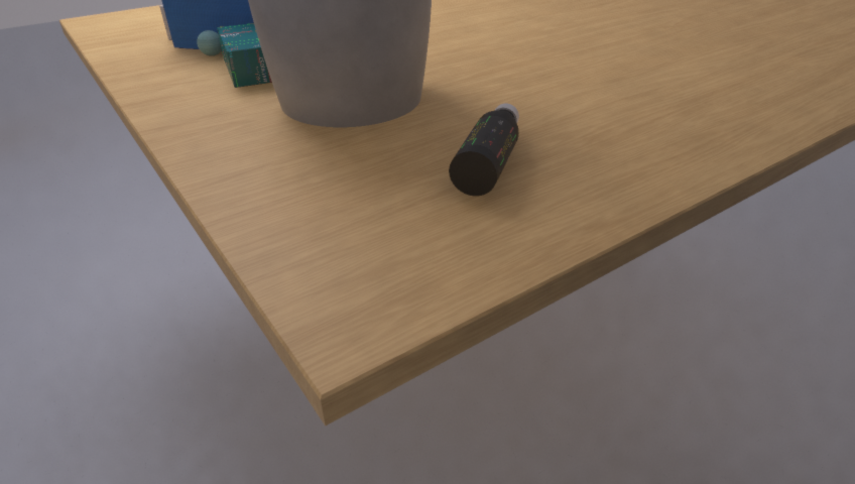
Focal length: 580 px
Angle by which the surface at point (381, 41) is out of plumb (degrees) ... 5
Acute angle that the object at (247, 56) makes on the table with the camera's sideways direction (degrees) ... 68
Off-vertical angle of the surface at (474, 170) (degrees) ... 0
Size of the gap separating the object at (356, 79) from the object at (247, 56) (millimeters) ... 35
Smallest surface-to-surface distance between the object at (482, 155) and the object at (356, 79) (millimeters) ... 117
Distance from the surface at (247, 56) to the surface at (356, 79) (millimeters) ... 236
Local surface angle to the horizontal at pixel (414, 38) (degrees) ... 84
